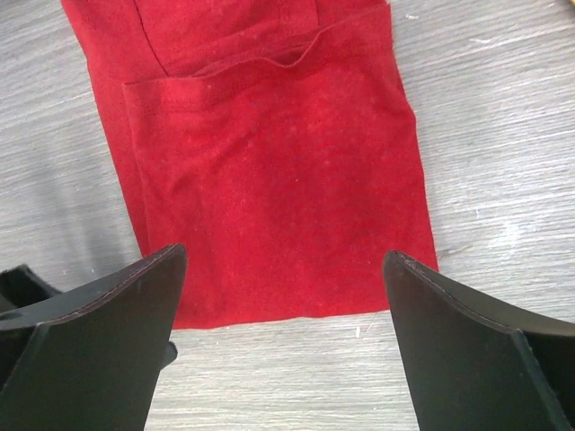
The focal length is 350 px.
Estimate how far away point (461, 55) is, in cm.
23.4
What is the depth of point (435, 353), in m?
0.097
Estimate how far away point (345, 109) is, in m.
0.245
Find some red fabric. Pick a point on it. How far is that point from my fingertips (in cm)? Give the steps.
Where the fingertips would meet: at (282, 257), depth ≈ 14.9 cm
Red fabric: at (260, 123), depth ≈ 24.9 cm
Ahead = object depth - fingertip depth = 24.9 - 14.9 = 10.0 cm
Right of the fingertips ≈ -1.7 cm
Down from the fingertips ≈ -8.3 cm
Distance = sqrt(ahead^2 + right^2 + down^2) = sqrt(10.0^2 + (-1.7)^2 + (-8.3)^2) = 13.1 cm
